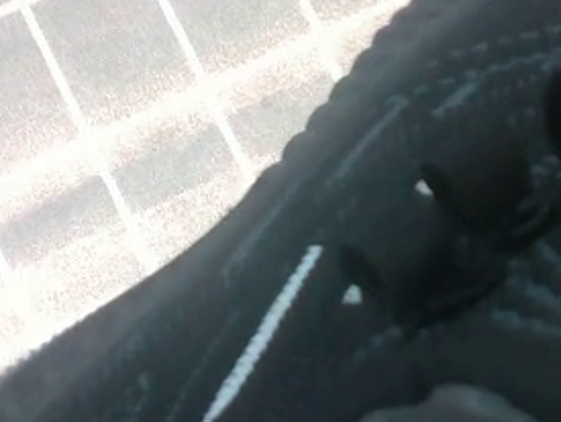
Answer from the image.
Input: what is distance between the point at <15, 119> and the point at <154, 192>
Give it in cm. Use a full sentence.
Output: The point at <15, 119> and the point at <154, 192> sit about 4.7 cm from each other.
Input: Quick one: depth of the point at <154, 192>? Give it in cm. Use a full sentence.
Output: Along the camera's viewing axis, the point at <154, 192> is 37.9 cm out.
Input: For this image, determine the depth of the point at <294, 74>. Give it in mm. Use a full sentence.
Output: Measured from the camera, the point at <294, 74> is 387 mm away.
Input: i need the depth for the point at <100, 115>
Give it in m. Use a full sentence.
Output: The distance between the lens and the point at <100, 115> is 0.380 m.
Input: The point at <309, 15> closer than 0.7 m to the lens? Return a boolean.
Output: true
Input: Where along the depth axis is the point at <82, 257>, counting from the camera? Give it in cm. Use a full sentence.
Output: Along the camera's viewing axis, the point at <82, 257> is 37.4 cm out.
